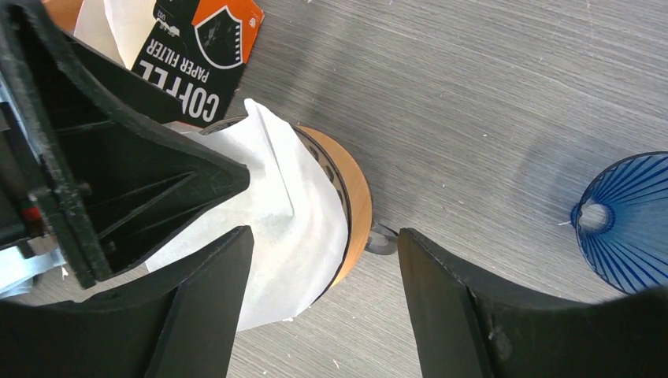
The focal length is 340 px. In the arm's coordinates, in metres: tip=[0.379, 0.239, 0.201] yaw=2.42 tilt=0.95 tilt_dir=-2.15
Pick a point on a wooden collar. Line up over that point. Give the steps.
Wooden collar: pixel (358, 197)
Where the gripper would land: (330, 232)
Offset right in the picture: about 0.008 m
Offset up in the picture: about 0.020 m
Picture right, in the arm's axes = (cos(yaw), sin(yaw)) = (cos(2.42), sin(2.42)) = (-0.751, 0.661)
Picture up, in the arm's axes = (-sin(yaw), cos(yaw)) = (-0.661, -0.751)
Move = offset right * picture right + offset up * picture up = 0.008 * (-0.751, 0.661) + 0.020 * (-0.661, -0.751) = (-0.019, -0.010) m
Target = tip + move = (0.379, 0.239) + (-0.019, -0.010) = (0.360, 0.229) m
Length of the move = sqrt((-0.019)^2 + (-0.010)^2) = 0.021 m
Already lined up (within 0.02 m)? 0.021 >= 0.02, so no
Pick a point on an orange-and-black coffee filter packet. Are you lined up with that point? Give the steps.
Orange-and-black coffee filter packet: pixel (197, 47)
Where the gripper would land: (330, 232)
Offset right in the picture: about -0.128 m
Offset up in the picture: about 0.147 m
Picture right, in the arm's axes = (cos(yaw), sin(yaw)) = (cos(2.42), sin(2.42)) = (-0.751, 0.661)
Picture up, in the arm's axes = (-sin(yaw), cos(yaw)) = (-0.661, -0.751)
Move = offset right * picture right + offset up * picture up = -0.128 * (-0.751, 0.661) + 0.147 * (-0.661, -0.751) = (-0.001, -0.195) m
Target = tip + move = (0.379, 0.239) + (-0.001, -0.195) = (0.378, 0.044) m
Length of the move = sqrt((-0.001)^2 + (-0.195)^2) = 0.195 m
Lined up (within 0.02 m)? 0.195 >= 0.02, so no
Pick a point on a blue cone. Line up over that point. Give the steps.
Blue cone: pixel (626, 220)
Where the gripper would land: (330, 232)
Offset right in the picture: about 0.204 m
Offset up in the picture: about 0.003 m
Picture right, in the arm's axes = (cos(yaw), sin(yaw)) = (cos(2.42), sin(2.42)) = (-0.751, 0.661)
Picture up, in the arm's axes = (-sin(yaw), cos(yaw)) = (-0.661, -0.751)
Move = offset right * picture right + offset up * picture up = 0.204 * (-0.751, 0.661) + 0.003 * (-0.661, -0.751) = (-0.155, 0.133) m
Target = tip + move = (0.379, 0.239) + (-0.155, 0.133) = (0.224, 0.372) m
Length of the move = sqrt((-0.155)^2 + 0.133^2) = 0.204 m
Already lined up (within 0.02 m)? 0.204 >= 0.02, so no
